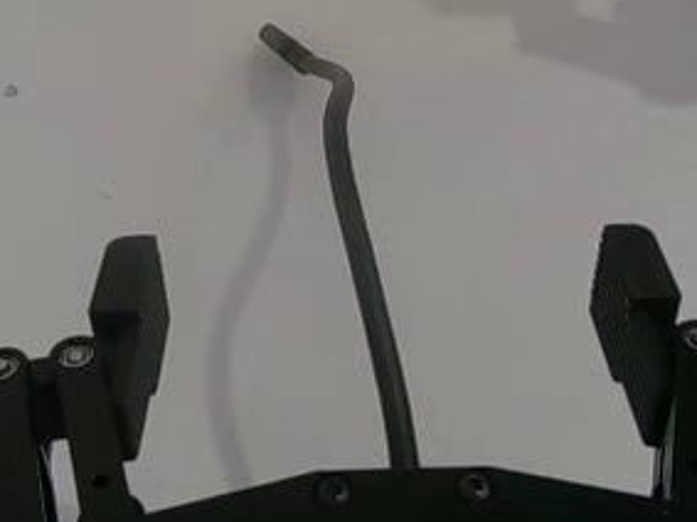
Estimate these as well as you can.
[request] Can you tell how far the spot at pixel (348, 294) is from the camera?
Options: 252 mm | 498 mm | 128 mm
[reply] 252 mm
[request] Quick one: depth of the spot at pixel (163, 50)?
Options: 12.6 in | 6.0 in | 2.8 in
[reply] 12.6 in
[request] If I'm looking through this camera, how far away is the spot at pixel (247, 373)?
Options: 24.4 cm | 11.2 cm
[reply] 24.4 cm
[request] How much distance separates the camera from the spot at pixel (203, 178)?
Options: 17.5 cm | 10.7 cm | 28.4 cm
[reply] 28.4 cm
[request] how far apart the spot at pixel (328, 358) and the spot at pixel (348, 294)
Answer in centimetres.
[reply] 1.9 cm
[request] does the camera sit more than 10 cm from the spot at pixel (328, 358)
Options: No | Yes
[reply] Yes
